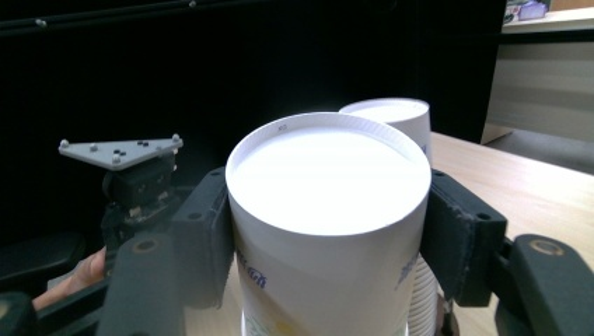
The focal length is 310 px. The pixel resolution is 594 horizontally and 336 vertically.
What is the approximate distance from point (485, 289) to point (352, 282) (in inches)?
1.34

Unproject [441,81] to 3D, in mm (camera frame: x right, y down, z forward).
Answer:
(636, -374, 1325)

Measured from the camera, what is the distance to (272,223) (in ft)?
0.224

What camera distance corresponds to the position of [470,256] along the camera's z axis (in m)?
0.072

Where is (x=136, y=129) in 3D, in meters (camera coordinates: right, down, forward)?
(-0.594, -0.141, 1.127)

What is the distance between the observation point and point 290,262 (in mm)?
70

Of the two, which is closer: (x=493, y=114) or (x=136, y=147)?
(x=136, y=147)

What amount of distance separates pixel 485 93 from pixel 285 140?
4.962ft

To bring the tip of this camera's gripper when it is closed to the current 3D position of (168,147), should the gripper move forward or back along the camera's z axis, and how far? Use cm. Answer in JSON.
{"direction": "forward", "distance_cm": 13.9}

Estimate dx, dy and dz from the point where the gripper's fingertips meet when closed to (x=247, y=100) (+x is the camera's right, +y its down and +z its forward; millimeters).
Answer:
(-209, -281, 1127)

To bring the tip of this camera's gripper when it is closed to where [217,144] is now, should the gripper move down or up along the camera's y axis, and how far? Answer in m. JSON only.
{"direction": "up", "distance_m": 0.099}

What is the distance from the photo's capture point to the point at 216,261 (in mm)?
73

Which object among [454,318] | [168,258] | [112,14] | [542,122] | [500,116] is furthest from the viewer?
[500,116]

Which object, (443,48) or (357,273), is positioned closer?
(357,273)

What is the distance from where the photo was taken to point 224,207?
0.080 m

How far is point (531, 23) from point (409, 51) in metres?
0.503

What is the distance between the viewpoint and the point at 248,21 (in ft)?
3.812

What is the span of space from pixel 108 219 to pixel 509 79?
1.749 m

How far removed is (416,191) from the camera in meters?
0.076

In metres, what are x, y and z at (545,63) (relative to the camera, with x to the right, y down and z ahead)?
(1.076, -0.448, 1.305)

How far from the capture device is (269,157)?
9.1 centimetres

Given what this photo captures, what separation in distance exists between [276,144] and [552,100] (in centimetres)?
169.0

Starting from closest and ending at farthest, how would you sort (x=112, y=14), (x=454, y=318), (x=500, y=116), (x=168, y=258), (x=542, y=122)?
(x=168, y=258)
(x=454, y=318)
(x=112, y=14)
(x=542, y=122)
(x=500, y=116)

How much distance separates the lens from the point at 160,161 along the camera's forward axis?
259mm

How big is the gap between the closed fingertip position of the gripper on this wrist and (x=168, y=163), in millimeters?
194

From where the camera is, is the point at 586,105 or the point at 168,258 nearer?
the point at 168,258

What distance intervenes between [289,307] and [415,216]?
0.126 ft
